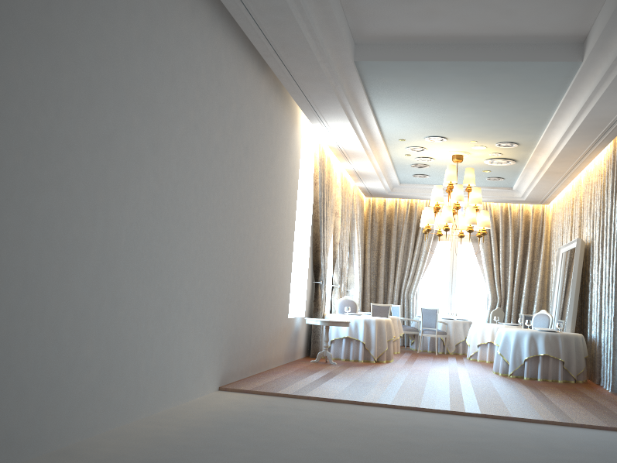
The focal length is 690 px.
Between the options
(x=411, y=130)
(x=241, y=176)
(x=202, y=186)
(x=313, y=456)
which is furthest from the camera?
(x=411, y=130)

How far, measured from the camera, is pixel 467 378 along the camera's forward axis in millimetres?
11396

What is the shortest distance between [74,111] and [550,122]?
28.3ft

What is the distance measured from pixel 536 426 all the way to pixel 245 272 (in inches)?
157

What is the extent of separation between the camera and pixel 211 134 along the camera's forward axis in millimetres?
7503

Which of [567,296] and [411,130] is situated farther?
[567,296]

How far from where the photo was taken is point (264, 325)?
10.1 m

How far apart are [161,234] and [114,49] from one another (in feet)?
5.86

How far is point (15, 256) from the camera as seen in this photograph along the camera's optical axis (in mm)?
4228

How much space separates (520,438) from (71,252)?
14.5 feet

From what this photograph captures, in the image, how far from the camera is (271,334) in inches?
416

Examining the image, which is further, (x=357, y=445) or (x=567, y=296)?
(x=567, y=296)

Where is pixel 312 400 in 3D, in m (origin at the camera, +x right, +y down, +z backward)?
(0.04, 1.95, -7.95)

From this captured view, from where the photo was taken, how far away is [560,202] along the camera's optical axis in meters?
17.1

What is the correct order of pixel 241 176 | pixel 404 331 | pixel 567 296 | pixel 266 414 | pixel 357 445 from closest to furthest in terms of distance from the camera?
pixel 357 445 → pixel 266 414 → pixel 241 176 → pixel 567 296 → pixel 404 331

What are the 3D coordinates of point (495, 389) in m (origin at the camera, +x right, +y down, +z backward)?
(2.75, 2.31, -10.12)

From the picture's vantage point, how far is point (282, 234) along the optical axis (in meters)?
11.0

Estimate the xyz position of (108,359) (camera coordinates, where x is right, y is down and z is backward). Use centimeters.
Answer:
(-159, 102, -549)

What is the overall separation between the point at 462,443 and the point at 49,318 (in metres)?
3.65

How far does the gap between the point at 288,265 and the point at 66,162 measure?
22.7 feet

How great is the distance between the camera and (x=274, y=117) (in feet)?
33.0

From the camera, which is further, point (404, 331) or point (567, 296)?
point (404, 331)

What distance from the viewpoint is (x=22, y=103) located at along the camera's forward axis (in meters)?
4.20
